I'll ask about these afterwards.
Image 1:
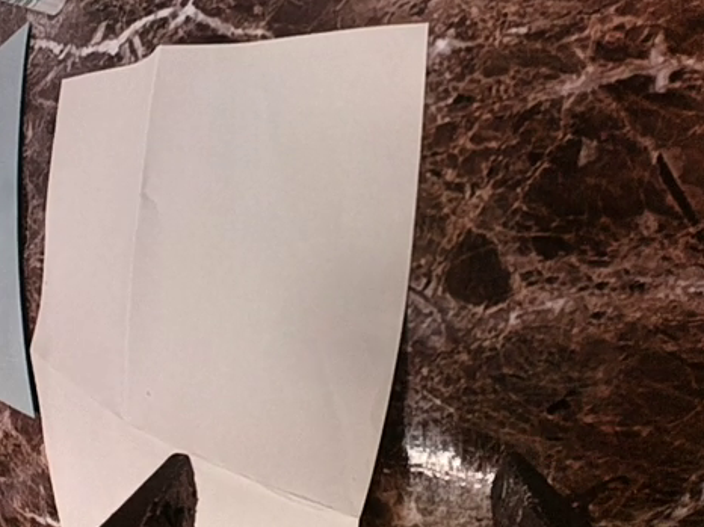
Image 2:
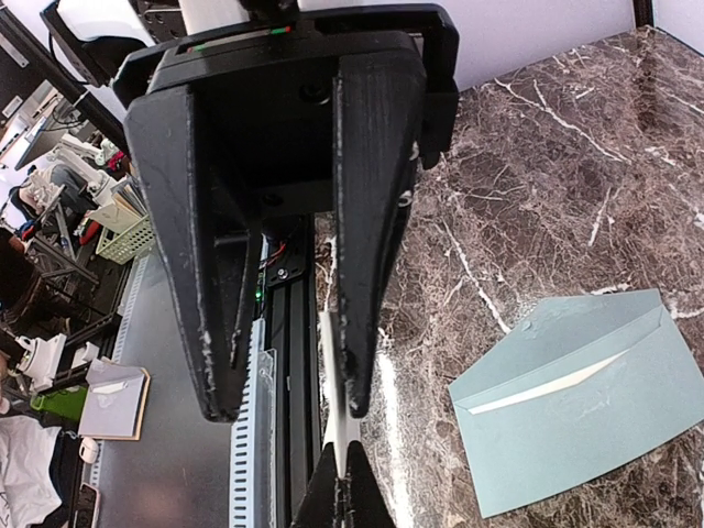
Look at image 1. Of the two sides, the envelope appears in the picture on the left.
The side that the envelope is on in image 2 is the right.
